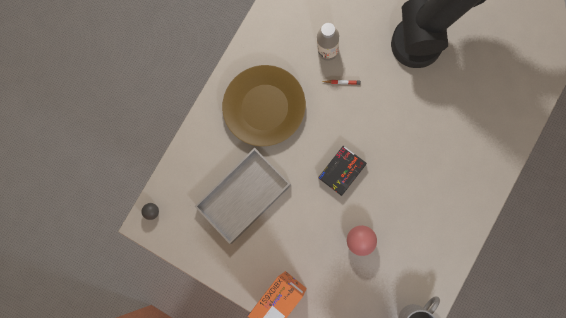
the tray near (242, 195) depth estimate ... 116.8cm.
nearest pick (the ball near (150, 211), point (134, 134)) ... The ball near (150, 211).
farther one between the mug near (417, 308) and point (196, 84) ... Point (196, 84).
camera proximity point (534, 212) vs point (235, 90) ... Point (235, 90).
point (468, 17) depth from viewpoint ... 119.1cm.
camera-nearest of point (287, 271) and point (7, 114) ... Point (287, 271).
